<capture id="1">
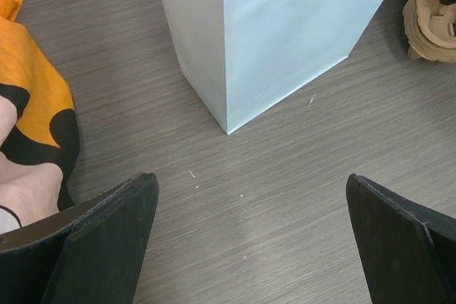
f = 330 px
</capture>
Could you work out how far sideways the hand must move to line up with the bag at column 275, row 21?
Right 0.017 m.
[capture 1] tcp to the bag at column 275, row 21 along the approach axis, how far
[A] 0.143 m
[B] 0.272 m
A
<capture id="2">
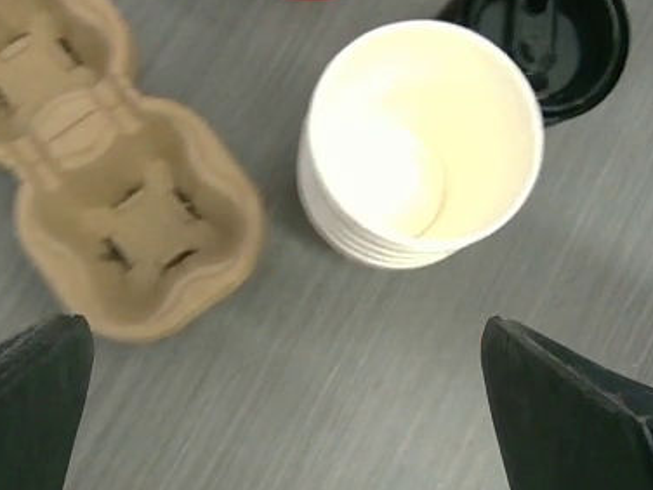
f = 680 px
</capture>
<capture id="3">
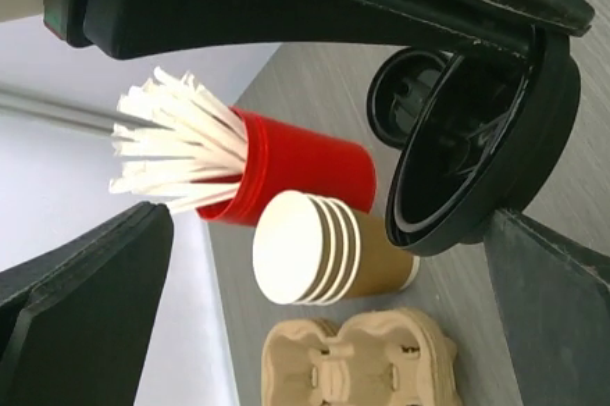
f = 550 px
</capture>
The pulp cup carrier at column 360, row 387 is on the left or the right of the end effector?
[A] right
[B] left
A
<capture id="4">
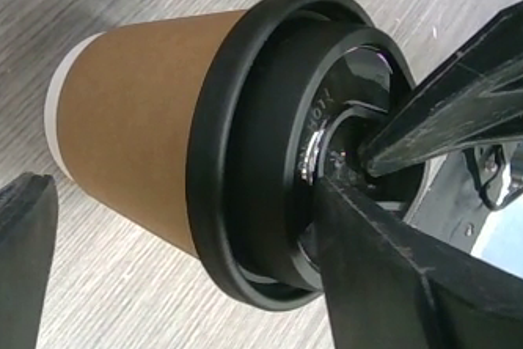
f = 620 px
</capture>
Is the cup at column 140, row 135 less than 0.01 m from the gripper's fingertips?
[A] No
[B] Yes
A
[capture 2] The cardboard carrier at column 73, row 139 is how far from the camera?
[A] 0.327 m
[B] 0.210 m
A
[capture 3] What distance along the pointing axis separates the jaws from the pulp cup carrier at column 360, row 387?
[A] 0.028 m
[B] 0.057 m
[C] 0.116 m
B
